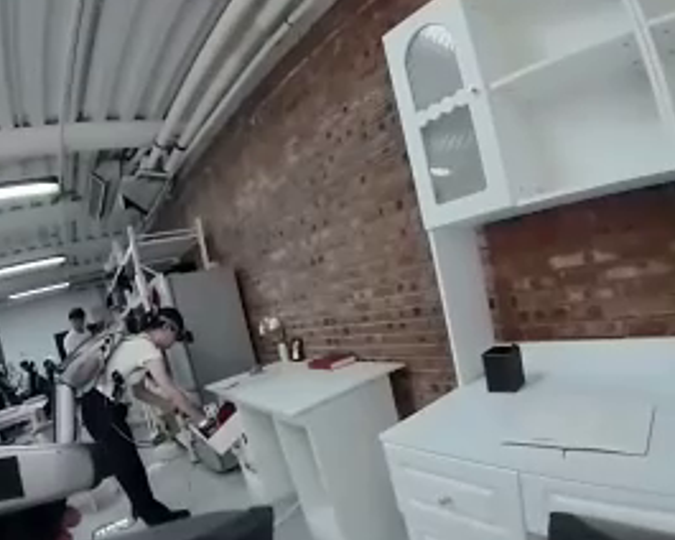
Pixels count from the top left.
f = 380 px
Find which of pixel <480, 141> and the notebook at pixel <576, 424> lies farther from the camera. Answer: pixel <480, 141>
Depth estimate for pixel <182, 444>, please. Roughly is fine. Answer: ~11 feet
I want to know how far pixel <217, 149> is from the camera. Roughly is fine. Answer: ~10 feet
